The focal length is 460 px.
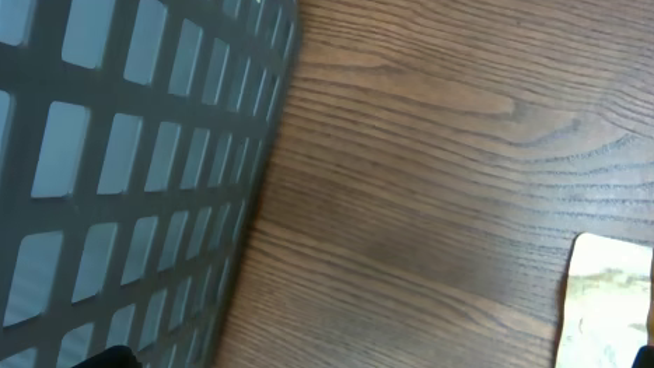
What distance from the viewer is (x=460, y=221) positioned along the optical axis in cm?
28.1

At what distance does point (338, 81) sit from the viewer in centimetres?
30.4

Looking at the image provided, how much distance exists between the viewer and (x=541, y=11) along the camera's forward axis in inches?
10.55

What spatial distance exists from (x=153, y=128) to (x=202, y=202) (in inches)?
2.34

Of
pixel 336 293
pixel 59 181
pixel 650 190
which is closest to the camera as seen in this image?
pixel 59 181

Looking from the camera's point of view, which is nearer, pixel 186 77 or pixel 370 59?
pixel 186 77

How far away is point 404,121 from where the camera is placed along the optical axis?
291 mm

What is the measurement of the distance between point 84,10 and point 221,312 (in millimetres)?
218

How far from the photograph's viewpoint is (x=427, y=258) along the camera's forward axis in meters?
0.287

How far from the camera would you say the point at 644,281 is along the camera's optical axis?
0.241m

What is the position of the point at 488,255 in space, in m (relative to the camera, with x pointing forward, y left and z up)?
(0.276, -0.101, -0.045)

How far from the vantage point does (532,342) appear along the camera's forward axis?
267 mm

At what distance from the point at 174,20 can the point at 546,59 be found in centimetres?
21.3

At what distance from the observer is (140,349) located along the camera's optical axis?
0.649 ft

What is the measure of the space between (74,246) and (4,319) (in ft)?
0.085

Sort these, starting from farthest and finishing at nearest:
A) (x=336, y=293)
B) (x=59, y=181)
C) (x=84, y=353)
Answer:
(x=336, y=293) > (x=84, y=353) > (x=59, y=181)

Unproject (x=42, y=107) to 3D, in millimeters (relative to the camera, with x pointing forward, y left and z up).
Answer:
(118, 68, 18)

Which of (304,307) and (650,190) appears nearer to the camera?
(650,190)

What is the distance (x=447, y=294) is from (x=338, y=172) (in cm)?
10.7

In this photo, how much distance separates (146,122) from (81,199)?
0.034m

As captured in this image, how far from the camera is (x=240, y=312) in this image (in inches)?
12.80

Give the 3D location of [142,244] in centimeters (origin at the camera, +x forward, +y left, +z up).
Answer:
(17.6, 6.8, -2.3)

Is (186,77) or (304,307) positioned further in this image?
(304,307)
